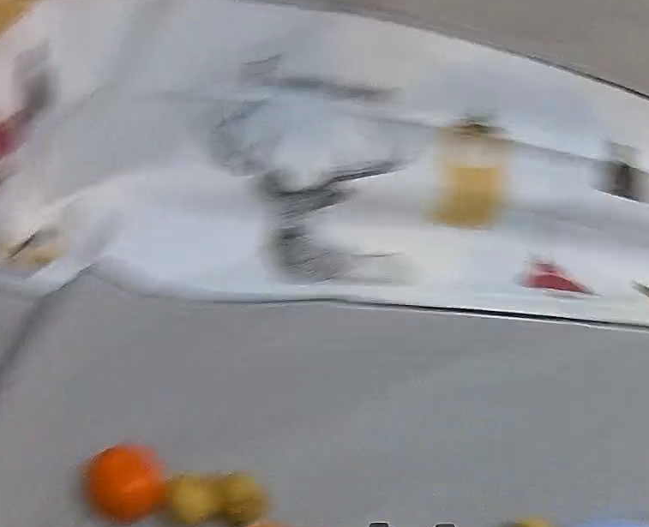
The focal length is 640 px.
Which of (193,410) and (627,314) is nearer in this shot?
(193,410)

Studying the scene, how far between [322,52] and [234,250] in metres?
0.19

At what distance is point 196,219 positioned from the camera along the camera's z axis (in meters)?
0.54

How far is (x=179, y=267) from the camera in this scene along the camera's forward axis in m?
0.48

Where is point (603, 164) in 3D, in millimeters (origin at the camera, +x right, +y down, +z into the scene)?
(284, -112, 619)

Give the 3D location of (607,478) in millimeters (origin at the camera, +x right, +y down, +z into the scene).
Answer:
(197, 147, 397)

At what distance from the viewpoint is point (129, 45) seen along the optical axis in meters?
0.50

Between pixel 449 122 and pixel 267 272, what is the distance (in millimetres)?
228

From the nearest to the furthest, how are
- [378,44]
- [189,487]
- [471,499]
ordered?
[189,487]
[471,499]
[378,44]

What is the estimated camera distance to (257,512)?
1.014 feet

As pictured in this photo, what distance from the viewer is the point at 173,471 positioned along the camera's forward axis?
32.7cm

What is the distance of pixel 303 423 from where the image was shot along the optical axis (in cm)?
38.2

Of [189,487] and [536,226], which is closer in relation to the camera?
[189,487]

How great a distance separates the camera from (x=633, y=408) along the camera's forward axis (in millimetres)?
469

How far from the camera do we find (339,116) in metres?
0.57

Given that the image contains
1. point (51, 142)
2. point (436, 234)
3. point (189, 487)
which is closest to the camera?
point (189, 487)

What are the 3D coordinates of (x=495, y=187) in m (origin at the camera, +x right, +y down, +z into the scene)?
(0.162, -0.077, 0.601)

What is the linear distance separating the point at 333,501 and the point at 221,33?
0.38 m

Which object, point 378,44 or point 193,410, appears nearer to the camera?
point 193,410

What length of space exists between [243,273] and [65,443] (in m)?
0.21

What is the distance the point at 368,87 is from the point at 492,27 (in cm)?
13.2

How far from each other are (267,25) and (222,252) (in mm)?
196

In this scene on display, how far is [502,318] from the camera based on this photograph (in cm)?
53.1
